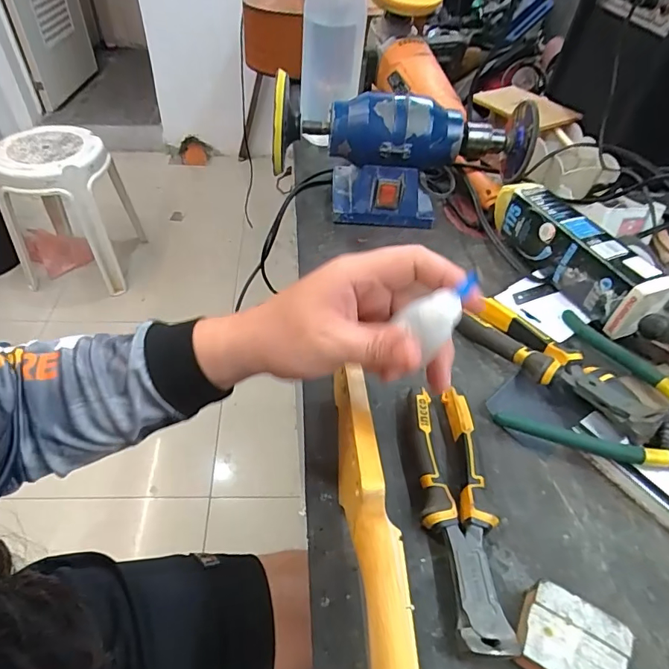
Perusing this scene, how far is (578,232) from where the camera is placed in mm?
510

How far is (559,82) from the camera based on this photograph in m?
0.816

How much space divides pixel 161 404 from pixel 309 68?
67.9cm

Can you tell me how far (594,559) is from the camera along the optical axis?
1.151 ft

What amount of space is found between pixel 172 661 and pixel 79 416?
294mm

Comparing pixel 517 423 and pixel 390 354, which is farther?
pixel 517 423

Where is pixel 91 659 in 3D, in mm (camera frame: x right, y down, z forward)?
(-206, 276, 368)

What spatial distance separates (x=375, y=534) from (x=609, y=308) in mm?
358

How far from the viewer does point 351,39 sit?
2.331 feet

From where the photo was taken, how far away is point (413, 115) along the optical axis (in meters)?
0.567

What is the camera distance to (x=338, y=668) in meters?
0.287

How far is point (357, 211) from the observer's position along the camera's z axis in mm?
621

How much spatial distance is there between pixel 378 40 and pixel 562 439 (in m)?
0.712

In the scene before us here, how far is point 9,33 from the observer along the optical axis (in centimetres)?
212.6

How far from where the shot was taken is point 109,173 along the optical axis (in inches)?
61.20

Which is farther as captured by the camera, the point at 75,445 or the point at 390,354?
the point at 75,445

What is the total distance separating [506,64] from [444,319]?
2.816ft

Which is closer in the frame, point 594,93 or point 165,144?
point 594,93

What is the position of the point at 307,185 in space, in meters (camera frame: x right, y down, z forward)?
(-0.043, -0.223, 0.696)

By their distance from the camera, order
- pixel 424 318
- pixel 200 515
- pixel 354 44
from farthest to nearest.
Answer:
pixel 200 515
pixel 354 44
pixel 424 318

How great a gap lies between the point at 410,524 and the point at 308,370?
0.155m

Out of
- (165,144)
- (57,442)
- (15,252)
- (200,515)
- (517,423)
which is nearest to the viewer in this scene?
(57,442)

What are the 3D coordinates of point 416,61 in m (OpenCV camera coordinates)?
(0.129, -0.440, 0.761)
